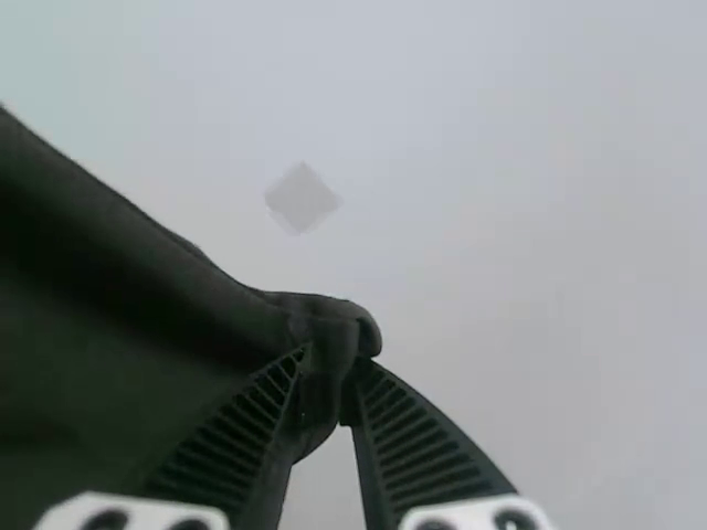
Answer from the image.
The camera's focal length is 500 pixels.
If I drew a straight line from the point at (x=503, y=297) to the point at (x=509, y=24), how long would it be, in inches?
9.9 inches
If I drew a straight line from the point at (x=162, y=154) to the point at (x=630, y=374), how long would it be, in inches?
19.6 inches
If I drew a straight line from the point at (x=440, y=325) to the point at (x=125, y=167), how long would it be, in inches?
13.8 inches
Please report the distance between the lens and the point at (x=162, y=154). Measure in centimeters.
49.8 centimeters
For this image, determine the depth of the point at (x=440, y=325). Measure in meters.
0.485 meters
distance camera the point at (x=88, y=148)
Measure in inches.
19.6 inches
